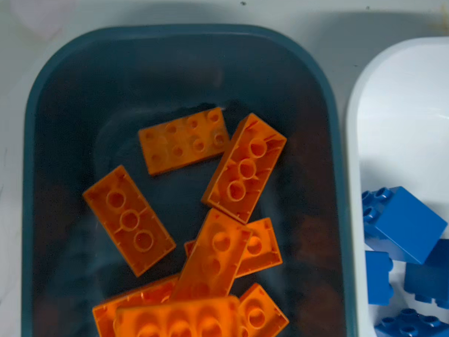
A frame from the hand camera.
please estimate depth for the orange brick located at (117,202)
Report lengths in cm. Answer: ~17.1 cm
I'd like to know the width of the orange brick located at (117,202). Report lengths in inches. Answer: ~1.3 in
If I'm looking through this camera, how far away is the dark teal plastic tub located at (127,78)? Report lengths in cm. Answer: ~16.5 cm
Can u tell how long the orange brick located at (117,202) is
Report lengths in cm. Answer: ~6.5 cm
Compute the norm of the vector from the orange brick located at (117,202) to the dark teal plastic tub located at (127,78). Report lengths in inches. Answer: ~3.0 in
